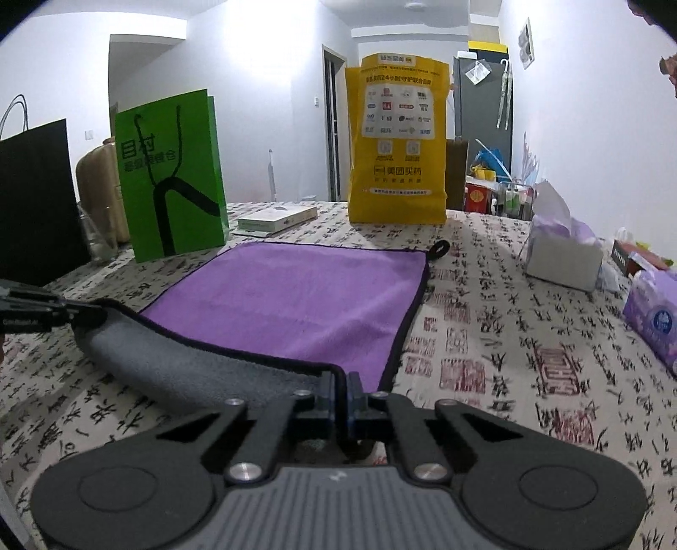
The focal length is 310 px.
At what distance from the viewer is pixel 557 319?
268 mm

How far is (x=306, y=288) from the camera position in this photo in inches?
13.20

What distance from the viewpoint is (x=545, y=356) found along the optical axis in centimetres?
22.3

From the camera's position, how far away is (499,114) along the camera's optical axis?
2270mm

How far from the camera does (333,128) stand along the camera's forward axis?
347.7 cm

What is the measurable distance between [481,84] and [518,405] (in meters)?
3.148

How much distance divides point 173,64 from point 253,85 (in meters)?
1.298

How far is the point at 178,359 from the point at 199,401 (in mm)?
42

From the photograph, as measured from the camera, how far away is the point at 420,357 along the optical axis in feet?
0.780

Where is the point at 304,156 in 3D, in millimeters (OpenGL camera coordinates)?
(-368, 1503, -2930)

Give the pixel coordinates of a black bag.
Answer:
[33,198]

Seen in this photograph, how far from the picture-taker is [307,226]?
22.32 inches

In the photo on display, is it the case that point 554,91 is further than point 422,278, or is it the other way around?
point 554,91

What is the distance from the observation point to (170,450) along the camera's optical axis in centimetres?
5.7

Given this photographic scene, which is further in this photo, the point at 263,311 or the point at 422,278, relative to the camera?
the point at 422,278

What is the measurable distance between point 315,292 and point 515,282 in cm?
24.0

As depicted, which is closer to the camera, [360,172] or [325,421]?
[325,421]

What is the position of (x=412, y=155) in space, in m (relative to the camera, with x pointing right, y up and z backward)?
(0.120, 0.250, -0.475)
